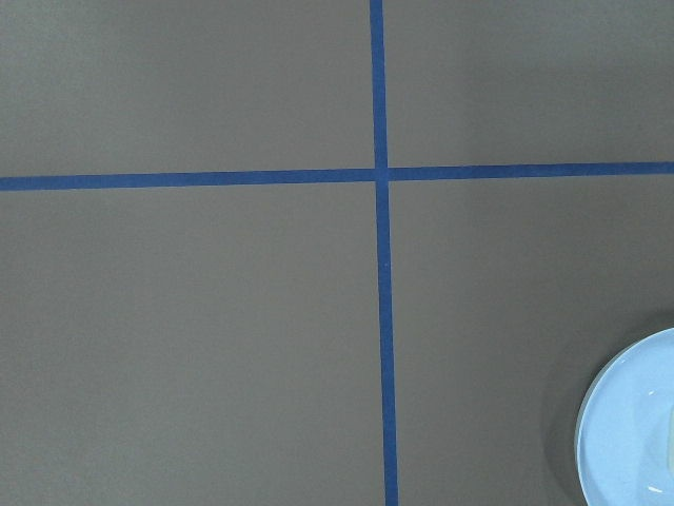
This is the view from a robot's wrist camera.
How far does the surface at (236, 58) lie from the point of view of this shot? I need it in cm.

36.8

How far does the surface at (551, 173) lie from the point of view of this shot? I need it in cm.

38.2

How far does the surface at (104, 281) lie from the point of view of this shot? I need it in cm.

36.4

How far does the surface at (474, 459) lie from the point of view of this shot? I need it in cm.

38.1

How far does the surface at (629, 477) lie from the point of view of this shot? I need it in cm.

38.3

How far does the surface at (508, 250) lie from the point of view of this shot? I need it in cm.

38.1

